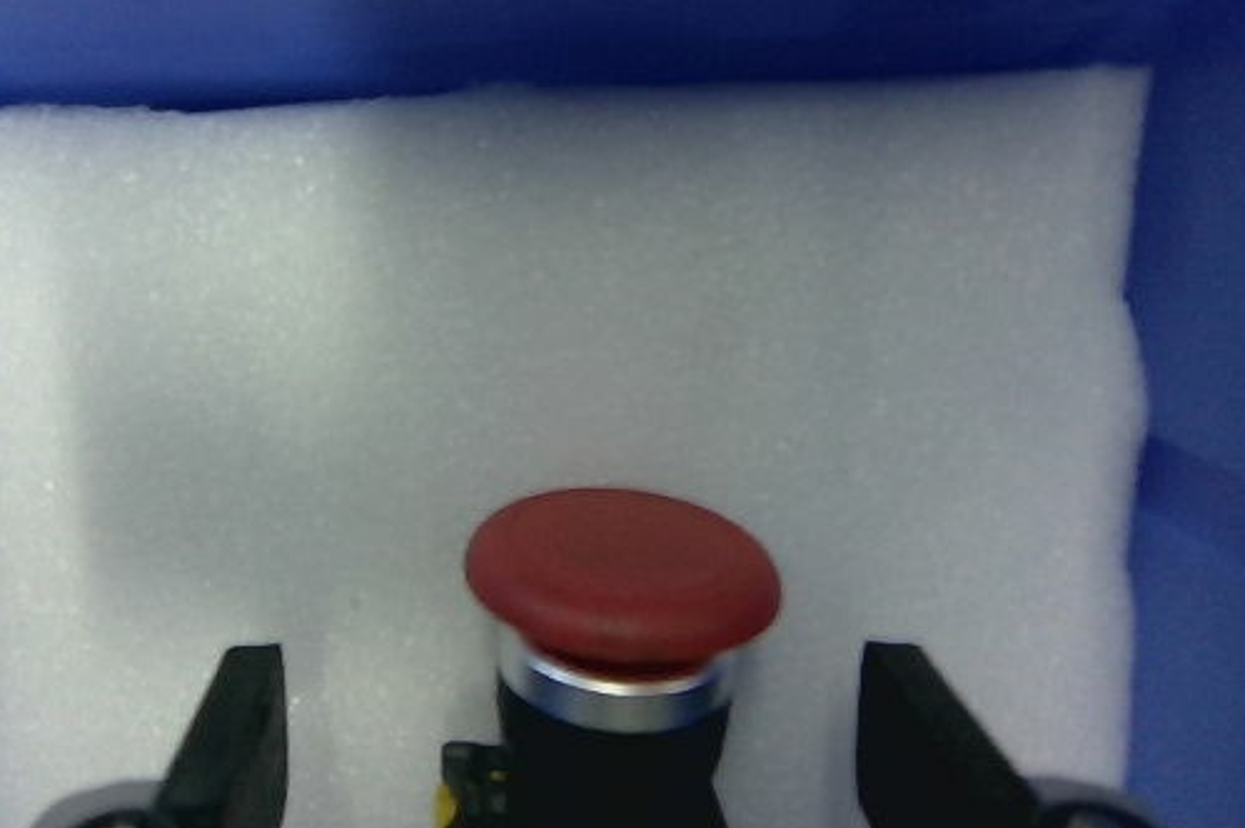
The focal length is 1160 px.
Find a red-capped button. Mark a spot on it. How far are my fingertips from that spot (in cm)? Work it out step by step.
Where the fingertips would meet: at (585, 686), depth ≈ 16.0 cm
Red-capped button: at (620, 579), depth ≈ 13.4 cm
Ahead = object depth - fingertip depth = 13.4 - 16.0 = -2.6 cm
Right of the fingertips ≈ 0.2 cm
Down from the fingertips ≈ -2.2 cm
Total distance = sqrt(ahead^2 + right^2 + down^2) = sqrt((-2.6)^2 + 0.2^2 + (-2.2)^2) = 3.4 cm
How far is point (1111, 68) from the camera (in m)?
0.155
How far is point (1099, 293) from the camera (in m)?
0.159
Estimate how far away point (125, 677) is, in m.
0.163
